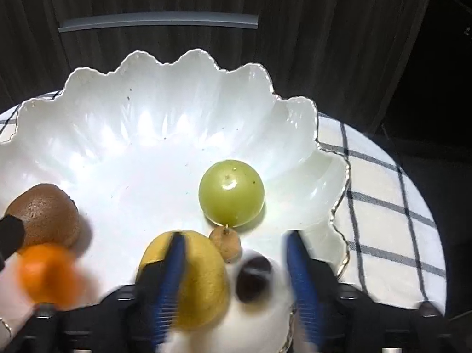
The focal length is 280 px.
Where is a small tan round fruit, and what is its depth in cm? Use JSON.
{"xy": [224, 238], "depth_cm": 17.7}
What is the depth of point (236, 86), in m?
0.26
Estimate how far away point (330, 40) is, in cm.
65.0
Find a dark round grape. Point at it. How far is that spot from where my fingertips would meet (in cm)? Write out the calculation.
Where the fingertips would meet: at (237, 242), depth ~ 12.9 cm
Dark round grape: at (255, 273), depth ~ 15.7 cm
Forward = object depth - fingertip depth = 15.7 - 12.9 = 2.8 cm
Right of the fingertips ~ 1.1 cm
Down from the fingertips ~ 2.7 cm
Distance = sqrt(forward**2 + right**2 + down**2) = sqrt(2.8**2 + 1.1**2 + 2.7**2) = 4.0 cm
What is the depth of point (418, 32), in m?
0.54
